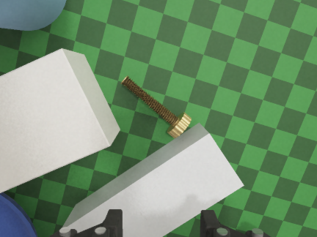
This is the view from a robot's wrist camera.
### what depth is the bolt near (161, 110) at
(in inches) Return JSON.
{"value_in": 6.6}

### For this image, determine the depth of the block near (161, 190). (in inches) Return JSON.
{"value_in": 6.1}

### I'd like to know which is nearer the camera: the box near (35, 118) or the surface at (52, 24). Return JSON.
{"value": "box near (35, 118)"}

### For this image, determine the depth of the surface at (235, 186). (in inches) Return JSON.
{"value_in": 6.2}

